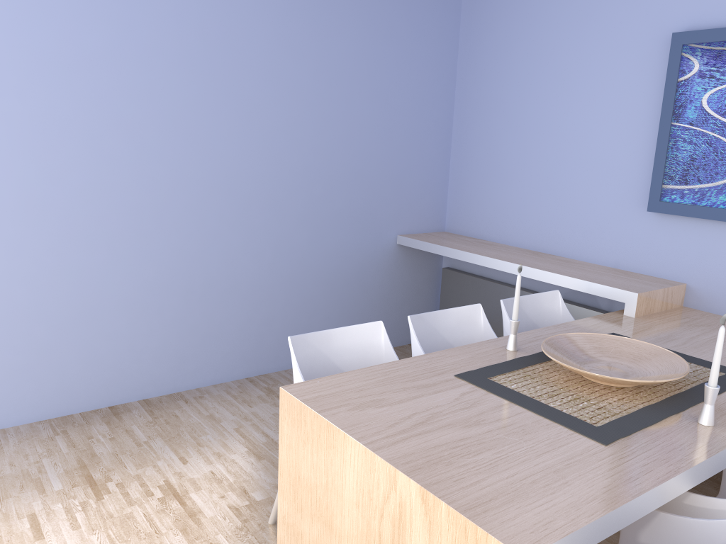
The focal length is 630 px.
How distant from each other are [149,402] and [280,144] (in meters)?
1.67

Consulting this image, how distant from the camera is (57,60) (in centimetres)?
298

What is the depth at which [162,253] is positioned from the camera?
346cm

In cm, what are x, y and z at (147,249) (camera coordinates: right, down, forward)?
(-117, -12, 341)

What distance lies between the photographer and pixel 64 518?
2.47 metres

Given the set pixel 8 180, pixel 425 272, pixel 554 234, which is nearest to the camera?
pixel 8 180

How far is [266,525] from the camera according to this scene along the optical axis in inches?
98.0

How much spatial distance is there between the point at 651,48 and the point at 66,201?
311 cm

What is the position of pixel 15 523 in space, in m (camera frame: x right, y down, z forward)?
(-1.34, 0.97, 2.43)

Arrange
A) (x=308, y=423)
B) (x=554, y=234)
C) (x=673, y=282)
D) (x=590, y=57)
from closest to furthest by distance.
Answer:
(x=308, y=423) → (x=673, y=282) → (x=590, y=57) → (x=554, y=234)

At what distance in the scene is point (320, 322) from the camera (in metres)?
4.20

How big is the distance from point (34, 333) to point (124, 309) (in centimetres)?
45

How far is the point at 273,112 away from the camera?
145 inches

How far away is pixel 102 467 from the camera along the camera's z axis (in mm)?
2853

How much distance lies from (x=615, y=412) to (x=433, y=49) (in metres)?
3.07

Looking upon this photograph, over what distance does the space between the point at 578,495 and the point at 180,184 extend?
8.77 feet

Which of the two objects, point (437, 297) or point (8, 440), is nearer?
point (8, 440)

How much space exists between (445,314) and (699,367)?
102 cm

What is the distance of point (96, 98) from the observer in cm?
311

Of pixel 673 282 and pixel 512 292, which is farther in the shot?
pixel 512 292

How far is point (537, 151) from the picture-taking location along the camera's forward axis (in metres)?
3.97

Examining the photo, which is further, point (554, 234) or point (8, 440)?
point (554, 234)

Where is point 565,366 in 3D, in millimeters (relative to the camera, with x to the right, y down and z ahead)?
(685, 320, 2128)
